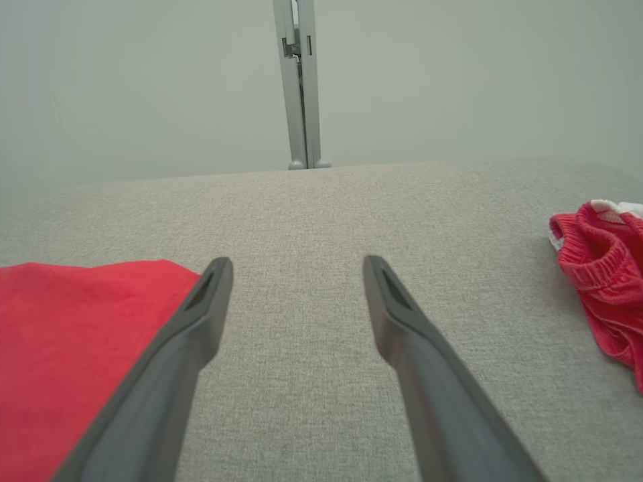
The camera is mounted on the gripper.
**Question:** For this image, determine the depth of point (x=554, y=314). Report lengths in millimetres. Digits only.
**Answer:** 241

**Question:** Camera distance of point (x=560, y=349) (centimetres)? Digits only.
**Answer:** 21.9

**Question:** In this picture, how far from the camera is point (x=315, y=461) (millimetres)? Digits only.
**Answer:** 174

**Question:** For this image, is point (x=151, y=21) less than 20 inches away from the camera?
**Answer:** no

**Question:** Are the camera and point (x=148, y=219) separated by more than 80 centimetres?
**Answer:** no

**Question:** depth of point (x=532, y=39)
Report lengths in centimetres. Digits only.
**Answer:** 65.2

